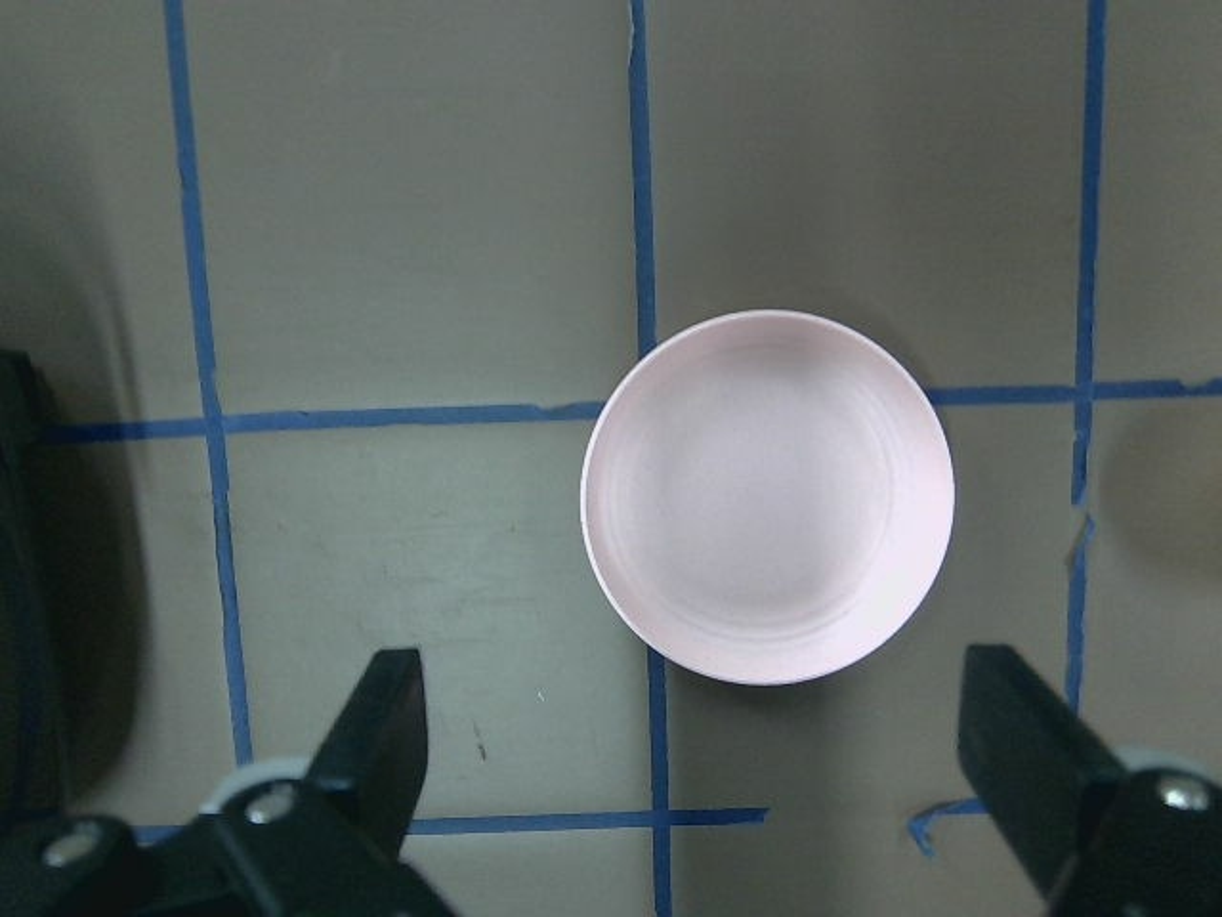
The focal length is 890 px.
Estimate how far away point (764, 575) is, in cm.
49.8
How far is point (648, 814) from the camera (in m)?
0.521
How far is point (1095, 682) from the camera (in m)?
0.512
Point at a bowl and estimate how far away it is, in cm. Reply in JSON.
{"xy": [770, 478], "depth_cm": 49.3}
